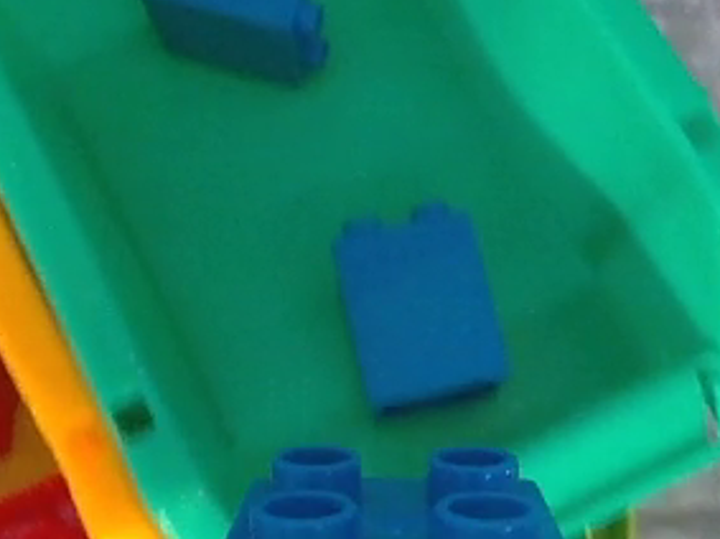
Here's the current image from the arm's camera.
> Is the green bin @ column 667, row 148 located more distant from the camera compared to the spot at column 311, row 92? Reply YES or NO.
NO
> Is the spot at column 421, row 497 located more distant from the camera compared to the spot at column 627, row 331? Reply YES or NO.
NO
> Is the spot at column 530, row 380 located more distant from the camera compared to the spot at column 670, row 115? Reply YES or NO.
YES
